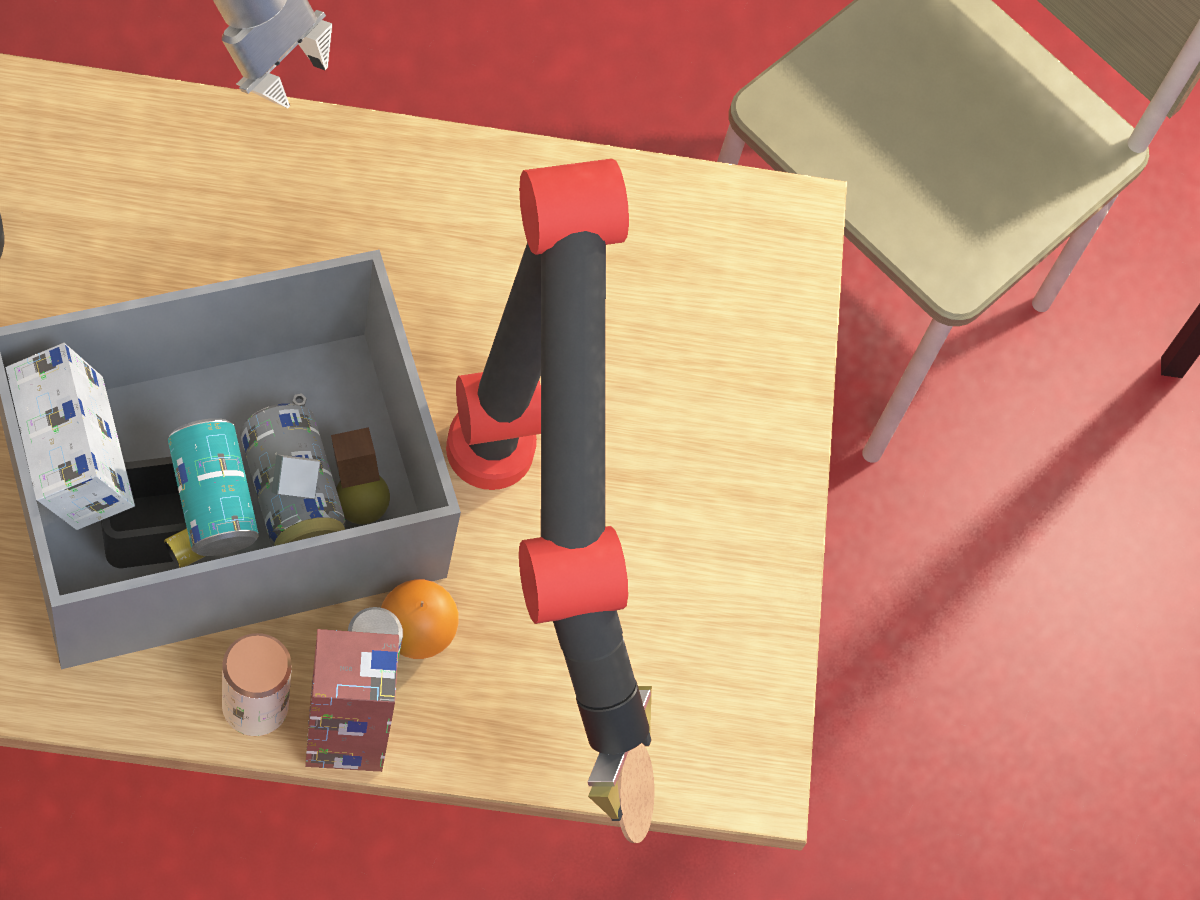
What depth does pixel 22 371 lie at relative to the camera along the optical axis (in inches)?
101.07

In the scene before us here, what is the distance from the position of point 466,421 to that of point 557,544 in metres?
0.503

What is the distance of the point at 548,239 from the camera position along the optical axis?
217.8 centimetres

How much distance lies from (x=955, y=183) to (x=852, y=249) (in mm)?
486

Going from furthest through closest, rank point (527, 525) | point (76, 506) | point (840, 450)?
point (840, 450), point (527, 525), point (76, 506)

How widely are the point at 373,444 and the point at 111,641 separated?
14.02 inches

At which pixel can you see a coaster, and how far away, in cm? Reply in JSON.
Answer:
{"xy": [636, 794], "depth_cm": 233.0}

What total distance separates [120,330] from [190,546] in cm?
23.7

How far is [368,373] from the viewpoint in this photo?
9.184 ft

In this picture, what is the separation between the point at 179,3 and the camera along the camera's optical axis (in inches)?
156.76

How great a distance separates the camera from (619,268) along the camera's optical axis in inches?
114.06

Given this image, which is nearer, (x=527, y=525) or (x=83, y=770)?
(x=527, y=525)

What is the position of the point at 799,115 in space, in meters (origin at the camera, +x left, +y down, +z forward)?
(-0.265, -0.444, 3.494)

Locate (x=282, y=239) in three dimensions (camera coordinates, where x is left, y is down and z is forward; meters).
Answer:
(0.345, -0.228, 2.857)

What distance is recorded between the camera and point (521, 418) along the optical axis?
104.54 inches

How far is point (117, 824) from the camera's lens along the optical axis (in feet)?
11.285

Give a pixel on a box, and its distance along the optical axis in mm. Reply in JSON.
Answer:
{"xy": [69, 437], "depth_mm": 2526}

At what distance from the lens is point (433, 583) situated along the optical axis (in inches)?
104.21

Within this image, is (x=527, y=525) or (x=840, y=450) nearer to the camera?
(x=527, y=525)
